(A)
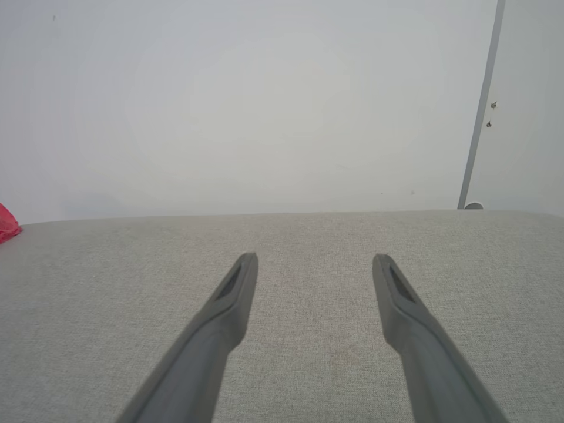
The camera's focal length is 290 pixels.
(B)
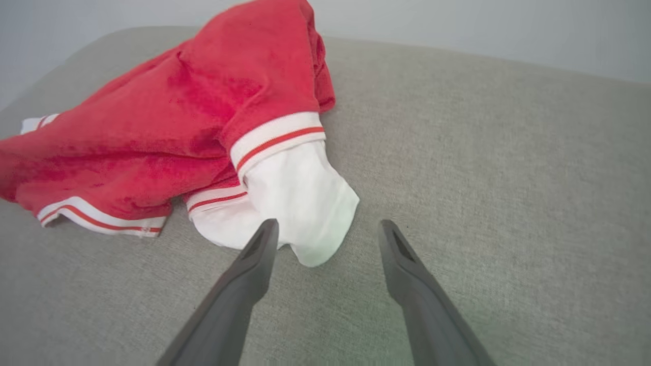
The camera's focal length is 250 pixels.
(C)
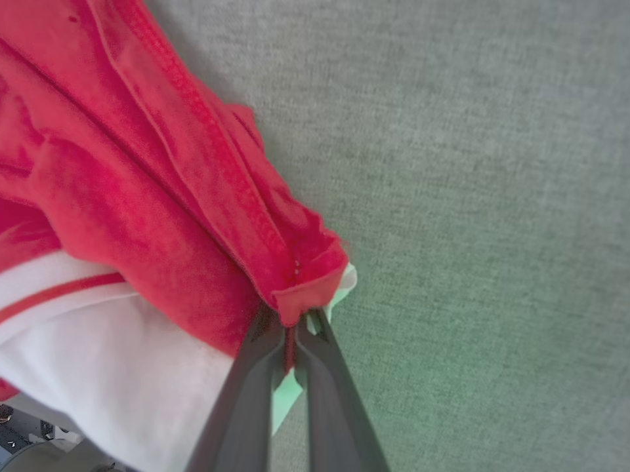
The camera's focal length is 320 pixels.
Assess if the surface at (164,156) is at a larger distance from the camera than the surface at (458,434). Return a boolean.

False

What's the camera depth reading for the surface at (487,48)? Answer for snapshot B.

421 mm

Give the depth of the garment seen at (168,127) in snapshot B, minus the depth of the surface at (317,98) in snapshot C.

63 mm

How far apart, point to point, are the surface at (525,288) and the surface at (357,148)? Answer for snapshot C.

61 mm

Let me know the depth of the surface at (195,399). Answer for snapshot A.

65 mm

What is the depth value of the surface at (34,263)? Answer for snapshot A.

433 mm

